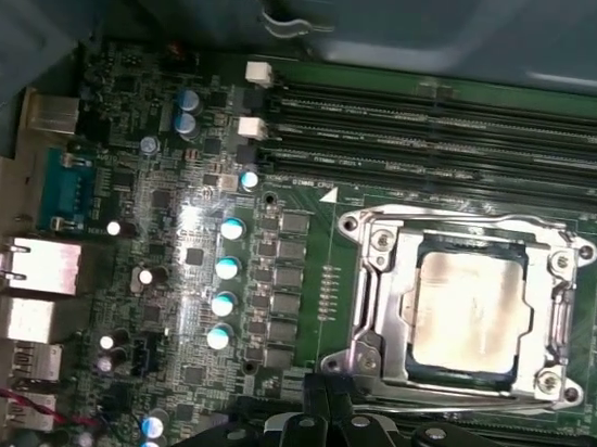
the motherboard at x=170, y=288 to the cpu at x=465, y=310 dist	11.5 centimetres
the cpu at x=465, y=310 depth estimate	16.3 centimetres
Distance (pixel x=51, y=385, pixel x=528, y=192)	19.7 centimetres
point-to-point distance pixel x=88, y=356–pixel x=522, y=254	17.5 centimetres
range to the motherboard at x=170, y=288	17.1 centimetres
depth at pixel x=193, y=433	16.7 centimetres
